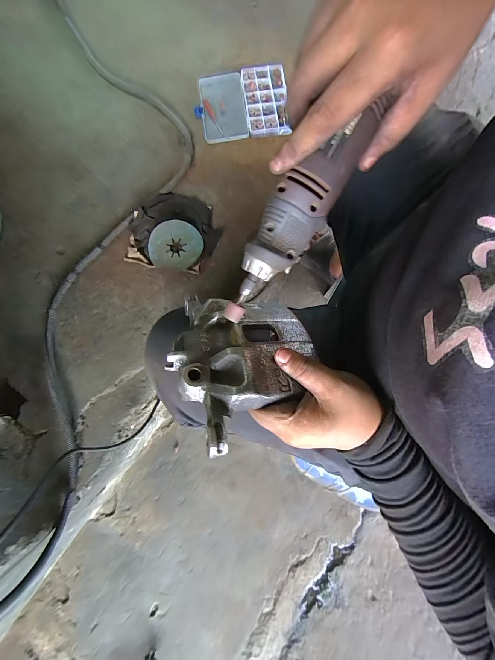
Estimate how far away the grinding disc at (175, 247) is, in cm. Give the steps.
Opposite edges: (147, 244), (204, 244)
Physical span ~ 11.4 cm
Apparent span = 204 - 147 = 57 px
Focal length ~ 270 px
Distance from the camera = focal length * physical span / apparent span = 270 * 11.4 / 57 = 54.0 cm
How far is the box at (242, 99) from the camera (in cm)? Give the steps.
Opposite edges: (194, 109), (286, 98)
Physical span ~ 21.0 cm
Apparent span = sqrt((286 - 194)**2 + (109 - 98)**2) = 93 px
Distance from the camera = focal length * physical span / apparent span = 270 * 21.0 / 93 = 61.0 cm
